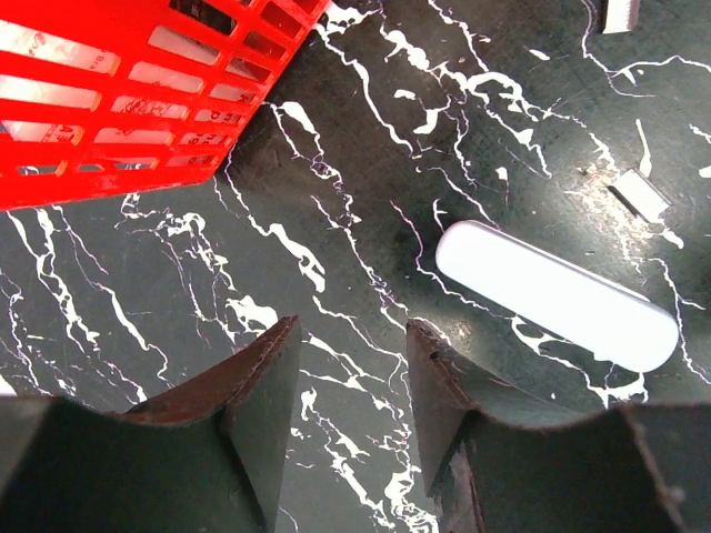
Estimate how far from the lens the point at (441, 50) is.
0.227 metres
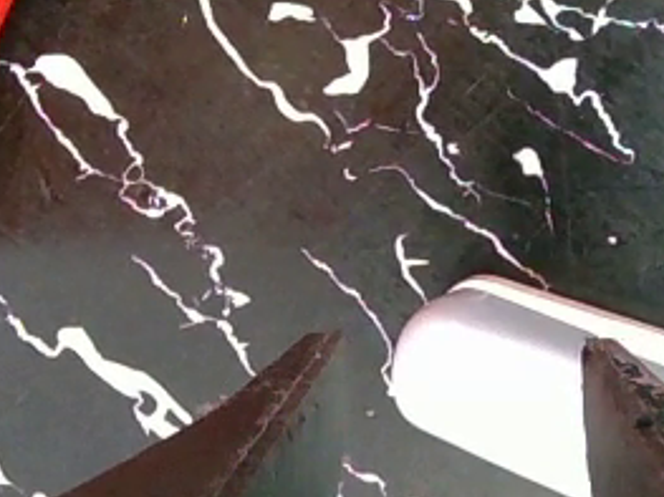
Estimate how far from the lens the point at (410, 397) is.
0.204 metres
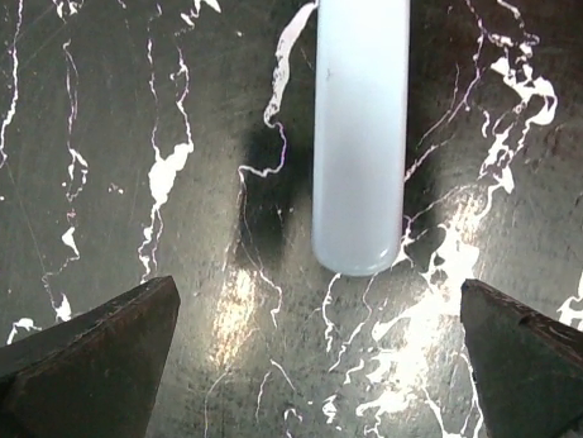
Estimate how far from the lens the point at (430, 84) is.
0.185 metres
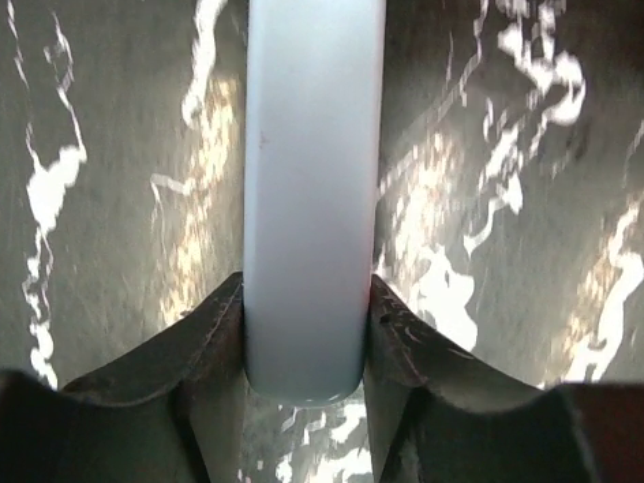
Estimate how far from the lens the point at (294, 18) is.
0.101 metres
